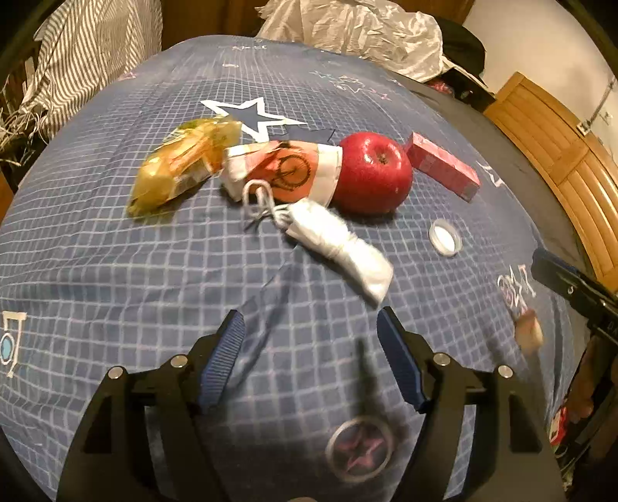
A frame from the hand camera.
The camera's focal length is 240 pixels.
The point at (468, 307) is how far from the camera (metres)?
0.179
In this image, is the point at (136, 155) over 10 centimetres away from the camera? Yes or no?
yes
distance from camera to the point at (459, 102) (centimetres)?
98.0
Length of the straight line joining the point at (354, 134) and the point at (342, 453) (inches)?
9.2
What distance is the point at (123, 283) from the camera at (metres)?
0.114
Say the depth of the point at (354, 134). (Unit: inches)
7.3
